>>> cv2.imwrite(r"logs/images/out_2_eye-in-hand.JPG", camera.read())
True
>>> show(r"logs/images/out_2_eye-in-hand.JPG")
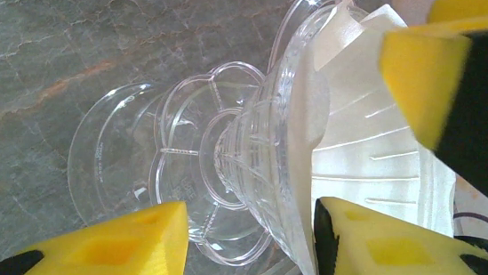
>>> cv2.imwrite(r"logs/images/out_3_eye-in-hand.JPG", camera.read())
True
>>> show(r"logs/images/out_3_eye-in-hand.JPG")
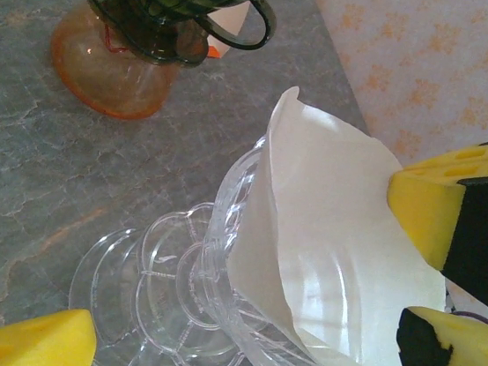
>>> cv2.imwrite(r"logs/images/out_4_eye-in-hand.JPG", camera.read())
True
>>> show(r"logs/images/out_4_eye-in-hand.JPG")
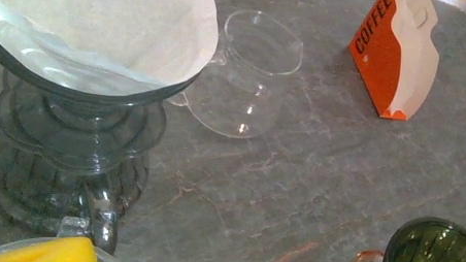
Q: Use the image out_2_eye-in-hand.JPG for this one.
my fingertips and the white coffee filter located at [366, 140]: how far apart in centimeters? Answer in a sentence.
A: It measures 8.9 cm.
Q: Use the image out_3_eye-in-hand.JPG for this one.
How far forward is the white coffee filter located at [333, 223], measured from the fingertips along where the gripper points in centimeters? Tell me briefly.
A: 5.5 cm in the pointing direction.
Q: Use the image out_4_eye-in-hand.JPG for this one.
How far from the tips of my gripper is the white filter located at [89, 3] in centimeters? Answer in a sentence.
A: It's 18.3 cm.
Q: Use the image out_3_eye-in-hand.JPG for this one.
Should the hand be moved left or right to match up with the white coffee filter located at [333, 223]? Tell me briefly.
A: Right for the white coffee filter located at [333, 223].
